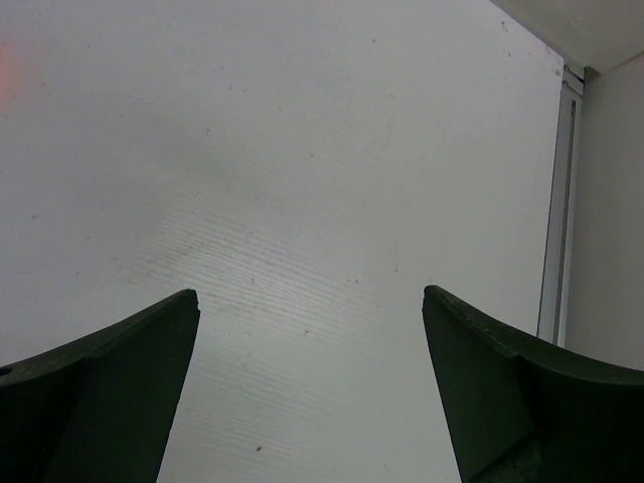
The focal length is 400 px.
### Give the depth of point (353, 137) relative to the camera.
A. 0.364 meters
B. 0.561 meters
A.

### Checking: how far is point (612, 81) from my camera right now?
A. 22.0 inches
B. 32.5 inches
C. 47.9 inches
A.

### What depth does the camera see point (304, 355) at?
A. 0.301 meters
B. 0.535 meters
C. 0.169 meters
A.

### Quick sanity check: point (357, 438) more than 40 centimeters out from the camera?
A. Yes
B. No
B.

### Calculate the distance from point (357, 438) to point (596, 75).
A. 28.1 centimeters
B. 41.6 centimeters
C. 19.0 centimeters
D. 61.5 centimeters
D.

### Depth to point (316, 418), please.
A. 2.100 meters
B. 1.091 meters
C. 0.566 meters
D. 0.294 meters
D.

